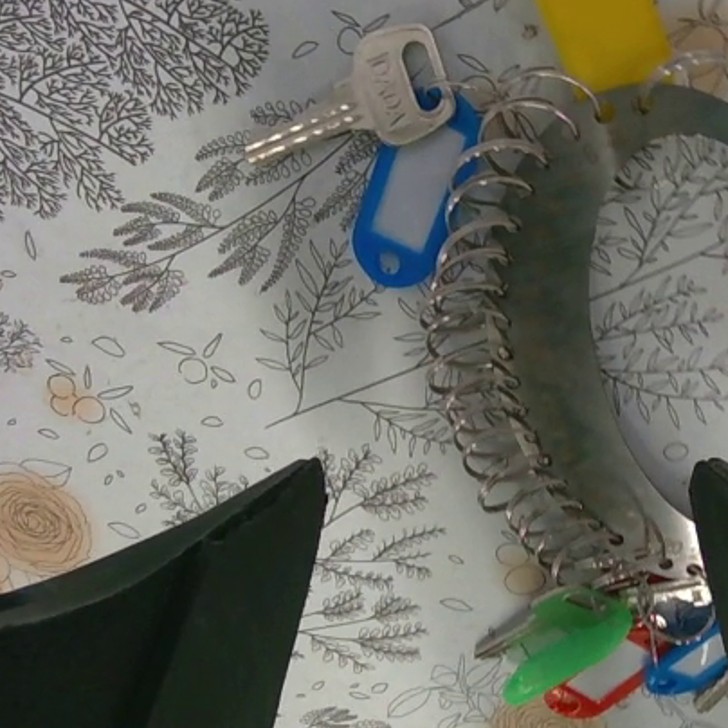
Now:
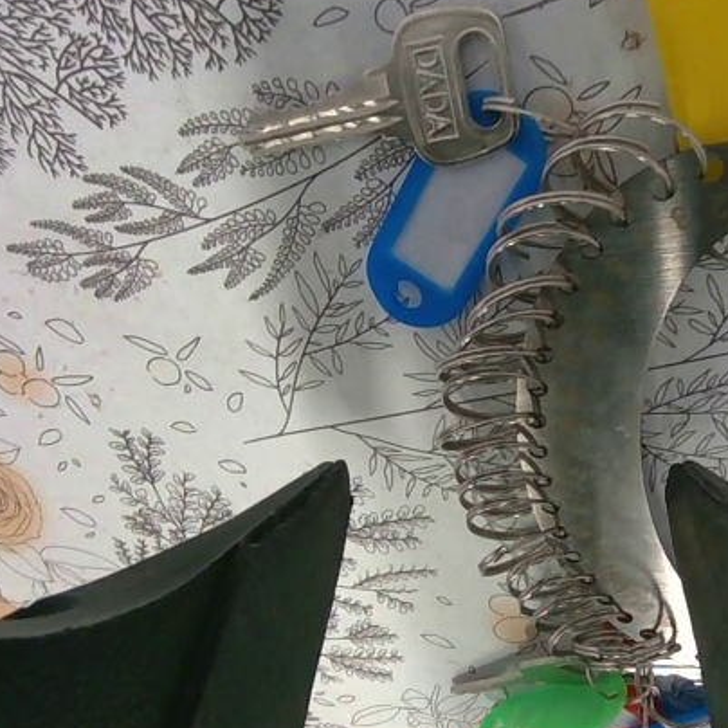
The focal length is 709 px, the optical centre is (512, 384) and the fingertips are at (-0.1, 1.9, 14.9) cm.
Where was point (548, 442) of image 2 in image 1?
[520, 372]
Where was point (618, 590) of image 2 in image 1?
[605, 511]
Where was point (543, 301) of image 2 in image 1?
[493, 242]
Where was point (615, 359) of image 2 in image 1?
[562, 285]
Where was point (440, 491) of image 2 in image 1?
[437, 445]
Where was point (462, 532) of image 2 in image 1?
[462, 483]
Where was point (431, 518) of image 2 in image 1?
[434, 474]
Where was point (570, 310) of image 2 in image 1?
[517, 248]
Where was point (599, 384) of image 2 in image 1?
[552, 310]
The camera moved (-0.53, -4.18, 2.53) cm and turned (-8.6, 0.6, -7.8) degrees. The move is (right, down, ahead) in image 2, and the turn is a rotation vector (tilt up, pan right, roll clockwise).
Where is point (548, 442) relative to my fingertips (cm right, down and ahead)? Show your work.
In image 1: (520, 372)
Lens distortion: small
With the camera's turn undone = (520, 372) rotated by (8.6, -0.6, 7.8) degrees = (522, 266)
Shift in y = 266 - 442 = -176 px
Pixels from centre = 266 - 384 = -118 px
Depth = (focal length × move down - pixels from centre × move ahead) / shift = (709 × (-4.18) - (-118) × 2.53) / (-176) = (-2963.62 - (-298.54)) / (-176) = -2665.08 / (-176) = 15.1 cm
Right of the camera = (x - centre x) × depth / focal length = (548 - 512) × 15.1 / 709 = 0.8 cm
Down from the camera = (y - centre y) × depth / focal length = (442 - 384) × 15.1 / 709 = 1.2 cm
From the fingertips = (right, down, depth) - fingertips = (0.8, 1.2, 15.1) - (-0.1, 1.9, 14.9) = (0.9, -0.7, 0.2) cm
Is that point where the fingertips would close? maybe
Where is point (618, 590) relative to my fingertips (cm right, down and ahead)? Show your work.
In image 1: (605, 511)
Lens distortion: small
With the camera's turn undone = (605, 511) rotated by (8.6, -0.6, 7.8) degrees = (585, 414)
Shift in y = 414 - 590 = -176 px
Pixels from centre = 414 - 384 = 30 px
Depth = (focal length × move down - pixels from centre × move ahead) / shift = (709 × (-4.18) - 30 × 2.53) / (-176) = (-2963.62 - 75.9) / (-176) = -3039.52 / (-176) = 17.3 cm
Right of the camera = (x - centre x) × depth / focal length = (618 - 512) × 17.3 / 709 = 2.6 cm
Down from the camera = (y - centre y) × depth / focal length = (590 - 384) × 17.3 / 709 = 5.0 cm
From the fingertips = (right, down, depth) - fingertips = (2.6, 5.0, 17.3) - (-0.1, 1.9, 14.9) = (2.7, 3.1, 2.4) cm
Is that point where the fingertips would close? no
